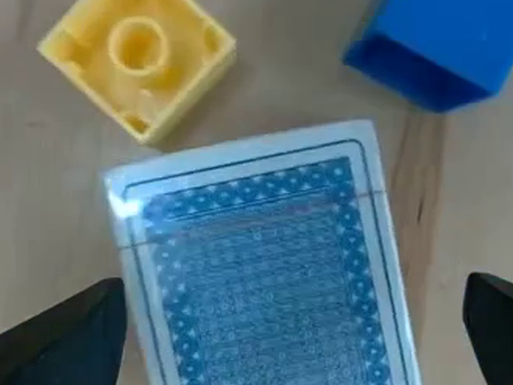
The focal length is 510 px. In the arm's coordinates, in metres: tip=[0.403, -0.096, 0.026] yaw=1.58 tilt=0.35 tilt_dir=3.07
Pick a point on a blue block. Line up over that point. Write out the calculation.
Blue block: at (467, 19)
Spot straight below the gripper: (305, 299)
Error right in the picture ~ 0.035 m
Error up in the picture ~ 0.063 m
Picture right, in the arm's axes = (cos(yaw), sin(yaw)) = (cos(1.58), sin(1.58)) = (-0.009, 1.000)
Picture up, in the arm's axes = (-sin(yaw), cos(yaw)) = (-1.000, -0.009)
Move = error right * picture right + error up * picture up = 0.035 * (-0.009, 1.000) + 0.063 * (-1.000, -0.009) = (-0.063, 0.034) m
New position = tip + move = (0.403, -0.096) + (-0.063, 0.034) = (0.340, -0.062) m
Distance to move = sqrt((-0.063)**2 + 0.034**2) = 0.072 m
Lined up before moving (within 0.02 m)? 0.072 >= 0.02, so no
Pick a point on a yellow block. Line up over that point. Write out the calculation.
Yellow block: at (137, 42)
Spot straight below the gripper: (305, 299)
Error right in the picture ~ -0.038 m
Error up in the picture ~ 0.058 m
Picture right, in the arm's axes = (cos(yaw), sin(yaw)) = (cos(1.58), sin(1.58)) = (-0.009, 1.000)
Picture up, in the arm's axes = (-sin(yaw), cos(yaw)) = (-1.000, -0.009)
Move = error right * picture right + error up * picture up = -0.038 * (-0.009, 1.000) + 0.058 * (-1.000, -0.009) = (-0.058, -0.039) m
New position = tip + move = (0.403, -0.096) + (-0.058, -0.039) = (0.345, -0.135) m
Distance to move = sqrt((-0.058)**2 + (-0.039)**2) = 0.070 m
Lined up before moving (within 0.02 m)? 0.070 >= 0.02, so no
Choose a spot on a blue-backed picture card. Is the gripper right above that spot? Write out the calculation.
Blue-backed picture card: at (262, 307)
Spot straight below the gripper: (305, 299)
Error right in the picture ~ -0.010 m
Error up in the picture ~ -0.002 m
Picture right, in the arm's axes = (cos(yaw), sin(yaw)) = (cos(1.58), sin(1.58)) = (-0.009, 1.000)
Picture up, in the arm's axes = (-sin(yaw), cos(yaw)) = (-1.000, -0.009)
Move = error right * picture right + error up * picture up = -0.010 * (-0.009, 1.000) + (-0.002) * (-1.000, -0.009) = (0.002, -0.010) m
New position = tip + move = (0.403, -0.096) + (0.002, -0.010) = (0.405, -0.106) m
Distance to move = sqrt(0.002**2 + (-0.010)**2) = 0.010 m
Lined up (within 0.02 m)? 0.010 < 0.02, so yes
